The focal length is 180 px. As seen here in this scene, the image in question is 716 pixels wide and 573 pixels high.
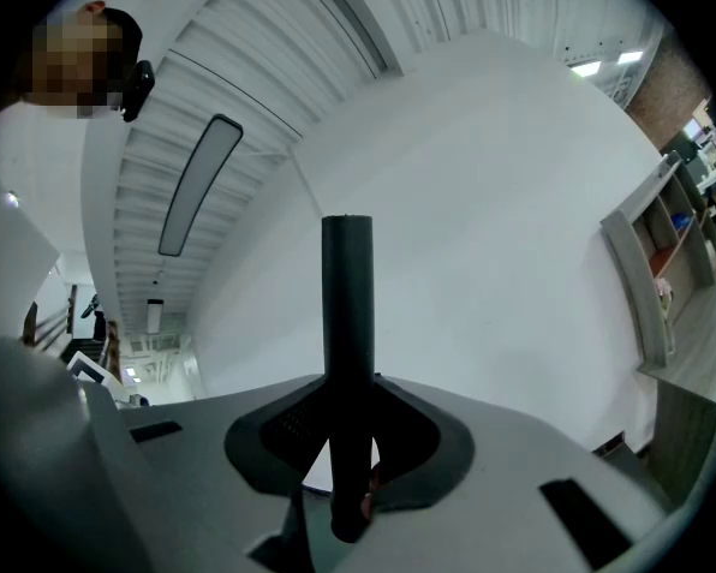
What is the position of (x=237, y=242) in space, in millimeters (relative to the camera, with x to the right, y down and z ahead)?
(-1134, -412, 1481)

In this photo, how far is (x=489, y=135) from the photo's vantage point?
0.582 meters

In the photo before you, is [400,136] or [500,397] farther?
[400,136]

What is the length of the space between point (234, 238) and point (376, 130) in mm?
1532

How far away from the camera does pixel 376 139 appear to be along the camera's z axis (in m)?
0.854

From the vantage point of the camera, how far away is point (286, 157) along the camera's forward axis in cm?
122.3

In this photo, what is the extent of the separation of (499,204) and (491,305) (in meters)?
0.406

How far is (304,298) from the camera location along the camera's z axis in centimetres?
102.4

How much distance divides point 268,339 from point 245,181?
4.303 ft

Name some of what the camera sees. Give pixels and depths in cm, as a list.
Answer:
- dark nozzle tube [347, 320]: 9.3 cm

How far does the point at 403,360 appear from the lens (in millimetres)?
746

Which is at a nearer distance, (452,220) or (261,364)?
(452,220)

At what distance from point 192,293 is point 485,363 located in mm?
3294

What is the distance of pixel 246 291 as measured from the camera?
1.338m

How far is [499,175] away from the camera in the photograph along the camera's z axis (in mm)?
578

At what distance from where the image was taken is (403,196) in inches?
30.64

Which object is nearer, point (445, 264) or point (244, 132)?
point (445, 264)

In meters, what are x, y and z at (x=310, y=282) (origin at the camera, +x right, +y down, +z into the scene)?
(-0.270, -0.020, 1.008)
